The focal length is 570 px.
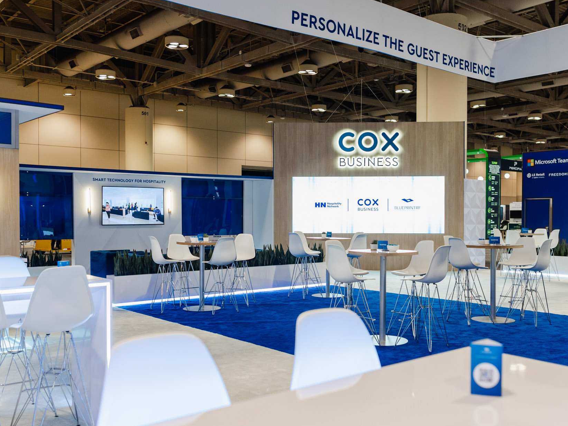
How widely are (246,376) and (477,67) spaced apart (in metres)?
5.39

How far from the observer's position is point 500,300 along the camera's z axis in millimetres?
7797

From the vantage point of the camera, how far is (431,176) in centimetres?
1160

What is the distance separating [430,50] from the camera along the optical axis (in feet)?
22.9

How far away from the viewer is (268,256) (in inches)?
366

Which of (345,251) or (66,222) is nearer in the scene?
(345,251)

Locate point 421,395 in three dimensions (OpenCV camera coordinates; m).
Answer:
(0.38, 0.51, 1.55)

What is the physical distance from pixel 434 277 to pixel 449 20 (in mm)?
5703

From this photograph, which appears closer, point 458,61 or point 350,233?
point 458,61

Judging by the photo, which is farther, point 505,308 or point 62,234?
point 62,234

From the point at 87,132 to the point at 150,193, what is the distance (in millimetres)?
4553

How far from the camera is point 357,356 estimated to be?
219 centimetres

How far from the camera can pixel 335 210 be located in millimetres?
11919

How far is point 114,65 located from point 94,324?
1242 centimetres

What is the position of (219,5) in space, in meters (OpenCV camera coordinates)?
(-0.59, -1.90, 5.30)

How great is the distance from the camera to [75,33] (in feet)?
34.9

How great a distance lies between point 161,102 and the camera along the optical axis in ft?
56.1

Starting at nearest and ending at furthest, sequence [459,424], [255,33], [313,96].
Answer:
1. [459,424]
2. [255,33]
3. [313,96]

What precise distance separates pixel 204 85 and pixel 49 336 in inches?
450

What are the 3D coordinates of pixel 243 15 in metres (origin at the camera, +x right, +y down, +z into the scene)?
(-0.38, -1.87, 5.48)

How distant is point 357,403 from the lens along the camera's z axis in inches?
58.5

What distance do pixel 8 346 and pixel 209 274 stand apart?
372 centimetres

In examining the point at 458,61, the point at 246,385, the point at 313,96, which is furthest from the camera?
the point at 313,96
